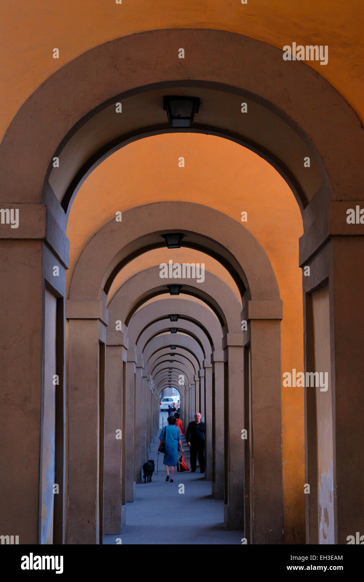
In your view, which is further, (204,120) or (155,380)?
(155,380)

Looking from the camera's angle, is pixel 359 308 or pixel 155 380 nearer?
pixel 359 308

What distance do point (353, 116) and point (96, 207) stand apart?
16.1ft

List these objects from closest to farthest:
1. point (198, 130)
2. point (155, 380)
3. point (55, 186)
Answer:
point (55, 186) → point (198, 130) → point (155, 380)

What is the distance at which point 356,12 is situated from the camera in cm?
439

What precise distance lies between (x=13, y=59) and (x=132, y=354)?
469 inches

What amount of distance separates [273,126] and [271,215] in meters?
3.68

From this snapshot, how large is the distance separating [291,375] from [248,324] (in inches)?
33.3

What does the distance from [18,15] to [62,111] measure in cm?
77

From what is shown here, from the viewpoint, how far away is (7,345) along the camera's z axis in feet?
13.3

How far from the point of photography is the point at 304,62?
4.39 m

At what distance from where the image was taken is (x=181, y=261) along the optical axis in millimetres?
12758

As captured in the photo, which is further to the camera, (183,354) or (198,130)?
(183,354)

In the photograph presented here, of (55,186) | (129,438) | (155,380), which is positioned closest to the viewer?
(55,186)

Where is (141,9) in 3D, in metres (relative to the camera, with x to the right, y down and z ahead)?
(-0.28, -1.95, 4.43)

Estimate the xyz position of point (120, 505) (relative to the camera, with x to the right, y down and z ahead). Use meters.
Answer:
(-1.05, 3.63, 10.83)

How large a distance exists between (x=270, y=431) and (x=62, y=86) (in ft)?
16.6

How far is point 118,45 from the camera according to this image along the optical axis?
14.5 feet

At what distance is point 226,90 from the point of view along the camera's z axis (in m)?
4.52

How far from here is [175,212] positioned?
28.3 ft

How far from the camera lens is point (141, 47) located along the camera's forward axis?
440 centimetres

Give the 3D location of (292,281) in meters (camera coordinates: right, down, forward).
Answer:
(1.45, -0.13, 8.37)

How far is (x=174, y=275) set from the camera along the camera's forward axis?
41.3 feet
